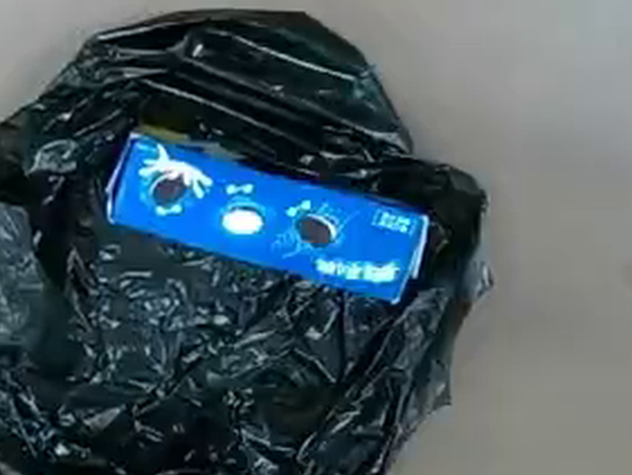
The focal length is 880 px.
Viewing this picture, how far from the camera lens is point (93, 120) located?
49.3 centimetres

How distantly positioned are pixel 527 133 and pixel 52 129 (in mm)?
292

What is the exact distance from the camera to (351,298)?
1.865 feet

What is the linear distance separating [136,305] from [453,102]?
0.771ft

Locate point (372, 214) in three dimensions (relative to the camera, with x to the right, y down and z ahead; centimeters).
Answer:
(3.0, -1.2, 50.5)

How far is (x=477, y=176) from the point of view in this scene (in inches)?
22.61

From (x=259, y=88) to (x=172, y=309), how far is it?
0.509 feet

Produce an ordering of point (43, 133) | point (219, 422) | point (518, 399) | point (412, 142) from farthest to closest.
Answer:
point (518, 399), point (219, 422), point (412, 142), point (43, 133)

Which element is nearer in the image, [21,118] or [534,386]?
[21,118]

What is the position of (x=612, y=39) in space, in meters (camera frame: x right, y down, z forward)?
(0.176, -0.119, 0.565)

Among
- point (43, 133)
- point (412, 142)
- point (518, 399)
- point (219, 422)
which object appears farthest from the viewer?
point (518, 399)

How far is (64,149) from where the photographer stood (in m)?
0.476

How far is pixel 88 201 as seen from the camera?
0.528 meters

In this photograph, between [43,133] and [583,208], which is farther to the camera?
[583,208]

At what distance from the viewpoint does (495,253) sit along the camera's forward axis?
590 mm

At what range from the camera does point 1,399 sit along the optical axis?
550 millimetres

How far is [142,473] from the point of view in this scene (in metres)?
0.576

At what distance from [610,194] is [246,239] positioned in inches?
9.61

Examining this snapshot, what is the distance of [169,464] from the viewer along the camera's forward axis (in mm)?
581

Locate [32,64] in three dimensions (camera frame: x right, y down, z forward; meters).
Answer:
(-0.171, -0.105, 0.512)

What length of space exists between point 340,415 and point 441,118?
0.201 metres

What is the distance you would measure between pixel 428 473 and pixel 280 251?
0.727ft

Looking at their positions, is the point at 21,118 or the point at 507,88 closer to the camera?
the point at 21,118
